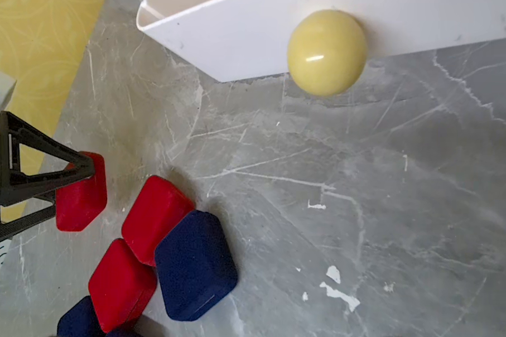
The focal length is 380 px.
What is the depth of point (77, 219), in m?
0.344
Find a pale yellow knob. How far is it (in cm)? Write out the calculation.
Location: (326, 52)
Endpoints: (287, 53), (367, 53)
Size in pixels = 367 - 287 = 80 px
Physical size ≈ 2.7 cm
Distance = focal length · physical size / size in pixels = 380 · 2.7 / 80 = 12.8 cm
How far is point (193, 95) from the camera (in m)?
0.371
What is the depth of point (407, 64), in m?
0.227
